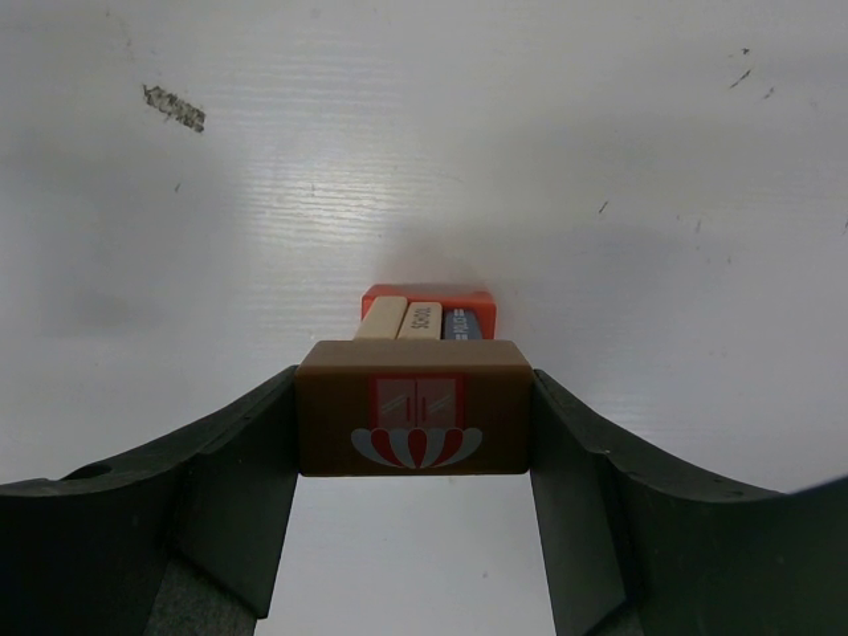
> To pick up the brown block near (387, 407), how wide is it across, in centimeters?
3.6 cm
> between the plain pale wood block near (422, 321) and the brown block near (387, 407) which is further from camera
the plain pale wood block
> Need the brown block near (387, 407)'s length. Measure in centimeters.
5.7 cm
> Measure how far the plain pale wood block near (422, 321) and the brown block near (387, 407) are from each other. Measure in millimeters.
66 mm
